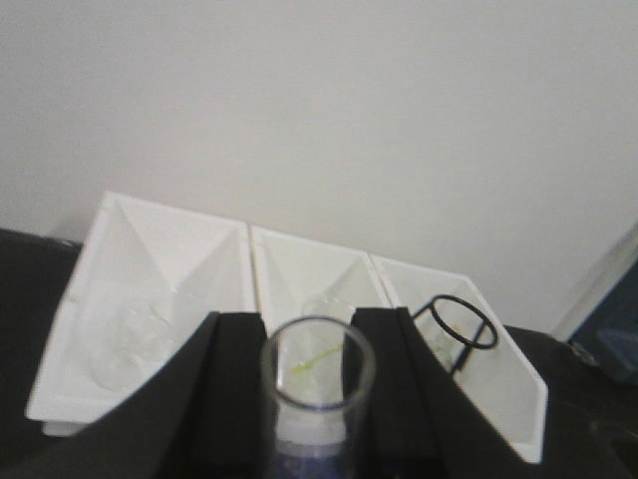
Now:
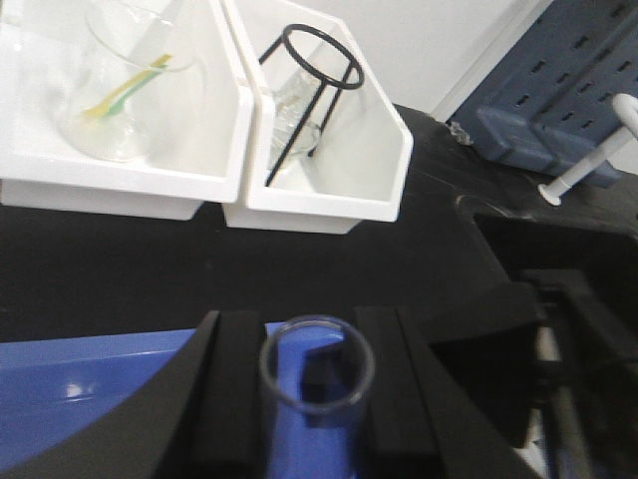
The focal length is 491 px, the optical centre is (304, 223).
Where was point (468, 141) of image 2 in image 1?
[592, 362]
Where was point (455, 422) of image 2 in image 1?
on the gripper
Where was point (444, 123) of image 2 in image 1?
[565, 342]
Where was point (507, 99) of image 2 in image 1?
[626, 320]
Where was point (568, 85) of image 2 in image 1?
out of view
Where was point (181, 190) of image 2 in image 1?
hidden
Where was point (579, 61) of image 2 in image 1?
out of view
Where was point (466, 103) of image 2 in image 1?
[584, 325]
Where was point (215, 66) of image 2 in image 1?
hidden
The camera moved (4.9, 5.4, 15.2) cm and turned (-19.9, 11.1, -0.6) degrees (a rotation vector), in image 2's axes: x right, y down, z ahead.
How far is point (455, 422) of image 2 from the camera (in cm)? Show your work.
Same point in image 1: it moves with the camera, so can't triangulate
Depth ≈ 7.8 cm
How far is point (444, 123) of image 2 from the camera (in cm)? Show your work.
Same point in image 1: (565, 342)
Lens distortion: small
Without the rotation = (565, 342) rotated by (19.9, -11.1, 0.6) degrees = (448, 168)
Disparity in y = 168 − 123 = 45 px
Pixels from centre = 168 − 223 = -55 px
Depth = (focal length × move down − pixels from centre × move ahead) ÷ disparity = (491 × 5.4 − (-55) × 15.2) ÷ 45 = (2651.4 − (-836)) ÷ 45 = 3487.4 ÷ 45 = 77.5 cm
